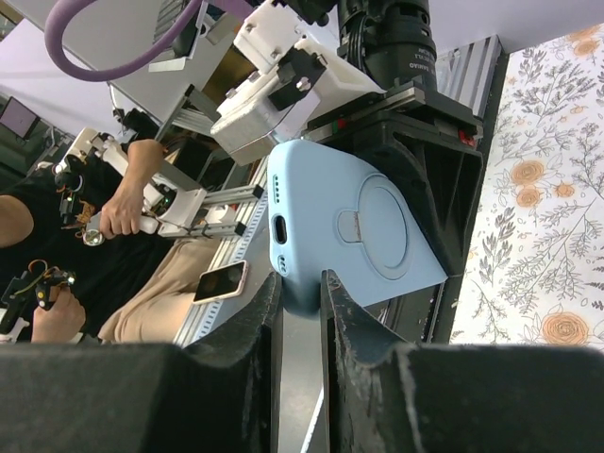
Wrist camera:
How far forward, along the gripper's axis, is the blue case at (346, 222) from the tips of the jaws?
3.2 cm
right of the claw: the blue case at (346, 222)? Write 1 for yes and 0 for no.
1
